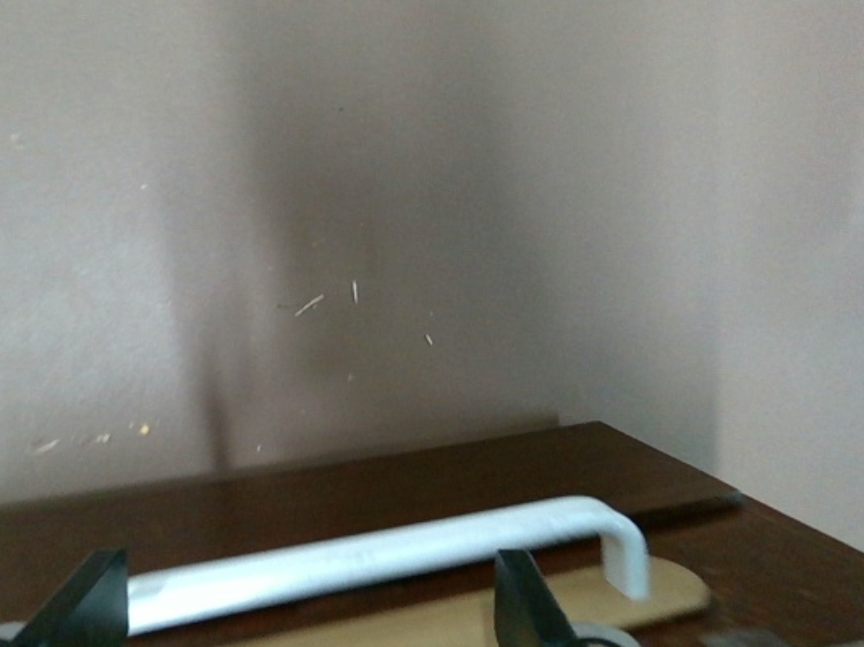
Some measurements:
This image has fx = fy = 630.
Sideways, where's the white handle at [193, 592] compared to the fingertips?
The TCP must translate sideways to align with the white handle at [193, 592], by 3.1 cm to the left.

